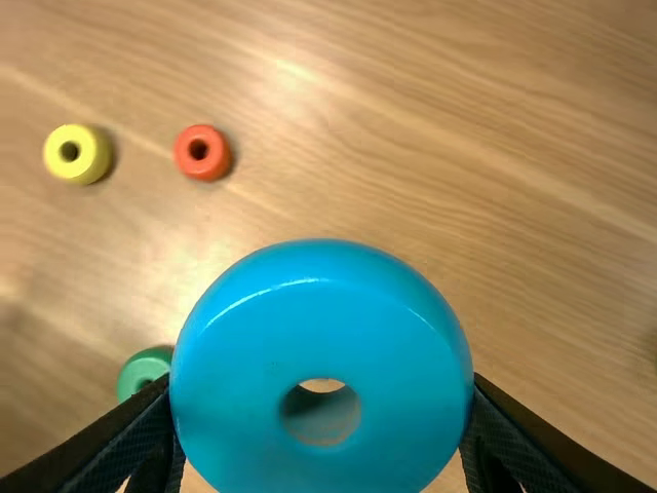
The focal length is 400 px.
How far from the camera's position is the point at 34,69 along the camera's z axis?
337 millimetres

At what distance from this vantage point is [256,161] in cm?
32.2

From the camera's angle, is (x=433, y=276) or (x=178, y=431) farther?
(x=433, y=276)

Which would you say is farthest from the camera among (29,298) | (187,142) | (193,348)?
(29,298)

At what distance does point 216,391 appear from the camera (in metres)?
0.07

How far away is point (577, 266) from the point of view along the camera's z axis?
0.30 meters

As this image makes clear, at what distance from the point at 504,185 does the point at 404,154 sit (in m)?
0.08

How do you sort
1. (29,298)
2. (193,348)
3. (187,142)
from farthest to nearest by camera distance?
(29,298)
(187,142)
(193,348)

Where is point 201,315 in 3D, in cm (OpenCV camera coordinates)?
(-2.3, 1.3, 7.5)

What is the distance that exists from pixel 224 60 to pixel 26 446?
357mm

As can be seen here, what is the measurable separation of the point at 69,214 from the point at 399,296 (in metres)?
0.34

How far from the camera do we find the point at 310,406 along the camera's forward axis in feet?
0.29

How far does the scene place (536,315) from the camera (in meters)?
0.30

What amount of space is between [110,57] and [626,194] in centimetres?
43.2

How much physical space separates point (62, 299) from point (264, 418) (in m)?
0.32

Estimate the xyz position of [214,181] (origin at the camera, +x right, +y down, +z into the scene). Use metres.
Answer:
(-0.088, -0.055, 0.324)

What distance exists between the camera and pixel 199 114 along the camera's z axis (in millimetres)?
327

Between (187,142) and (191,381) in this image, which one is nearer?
(191,381)

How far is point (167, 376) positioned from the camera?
0.09 metres

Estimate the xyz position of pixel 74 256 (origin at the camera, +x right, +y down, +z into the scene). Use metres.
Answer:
(-0.206, 0.007, 0.328)

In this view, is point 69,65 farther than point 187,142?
Yes

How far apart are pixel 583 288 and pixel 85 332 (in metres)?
0.40

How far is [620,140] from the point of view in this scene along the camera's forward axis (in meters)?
0.30
